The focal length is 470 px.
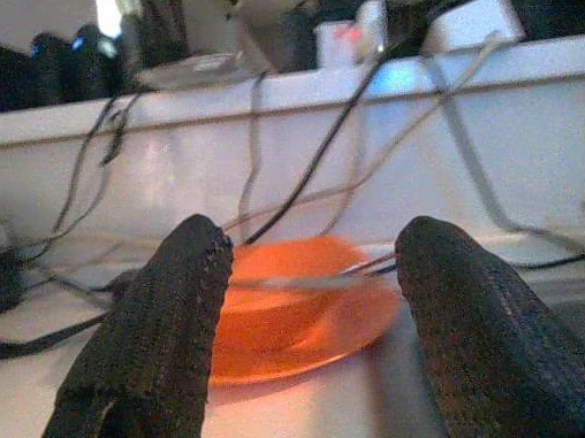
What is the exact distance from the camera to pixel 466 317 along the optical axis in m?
0.073

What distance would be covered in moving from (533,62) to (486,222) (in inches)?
6.76

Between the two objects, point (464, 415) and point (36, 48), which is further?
point (36, 48)

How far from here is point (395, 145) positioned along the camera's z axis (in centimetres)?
50.8

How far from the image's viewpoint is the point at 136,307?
70mm

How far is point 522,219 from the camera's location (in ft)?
1.689

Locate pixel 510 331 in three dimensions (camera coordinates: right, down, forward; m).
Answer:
(0.030, 0.016, 0.065)

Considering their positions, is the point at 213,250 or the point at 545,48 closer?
the point at 213,250

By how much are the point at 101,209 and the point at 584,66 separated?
55.8 centimetres

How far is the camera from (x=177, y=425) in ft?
0.215

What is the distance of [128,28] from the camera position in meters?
0.568

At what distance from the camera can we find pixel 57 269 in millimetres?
572

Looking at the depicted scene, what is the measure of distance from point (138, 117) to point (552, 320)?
0.534m

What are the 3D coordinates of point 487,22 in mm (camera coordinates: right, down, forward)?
(190, -192, 453)

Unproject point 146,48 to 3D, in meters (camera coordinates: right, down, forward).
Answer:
(-0.185, -0.216, 0.577)

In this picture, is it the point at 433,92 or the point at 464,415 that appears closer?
the point at 464,415

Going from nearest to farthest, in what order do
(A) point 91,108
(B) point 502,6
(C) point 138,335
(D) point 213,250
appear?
(C) point 138,335, (D) point 213,250, (B) point 502,6, (A) point 91,108

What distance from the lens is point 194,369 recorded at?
72 millimetres

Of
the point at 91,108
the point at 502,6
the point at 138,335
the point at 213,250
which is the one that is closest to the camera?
the point at 138,335

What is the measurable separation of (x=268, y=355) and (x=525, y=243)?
0.318 meters

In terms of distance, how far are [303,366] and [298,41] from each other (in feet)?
1.303

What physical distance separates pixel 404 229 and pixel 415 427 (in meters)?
0.191

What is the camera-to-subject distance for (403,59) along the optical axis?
0.493 meters
